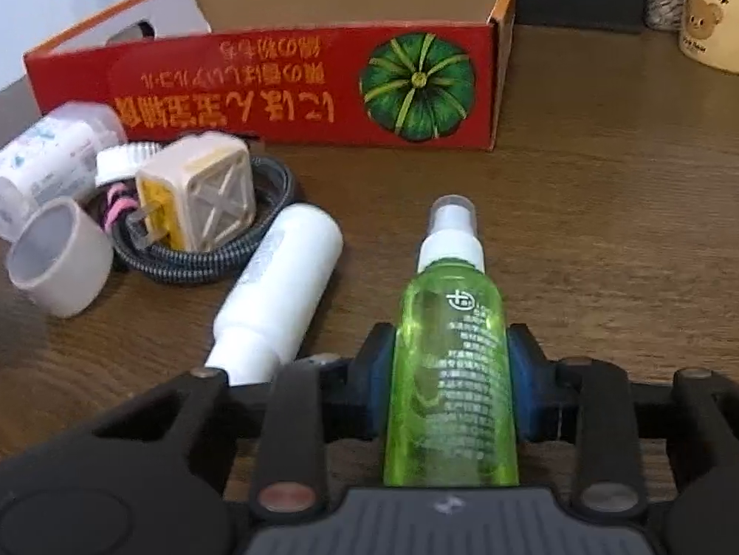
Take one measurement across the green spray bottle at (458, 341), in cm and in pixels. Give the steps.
True size ~ 2.8 cm
Endpoints: (394, 341), (509, 341)
Size in pixels = 509 - 394 = 115 px
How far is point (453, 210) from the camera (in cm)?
20.9
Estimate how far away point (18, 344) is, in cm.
17.6
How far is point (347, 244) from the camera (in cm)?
23.5
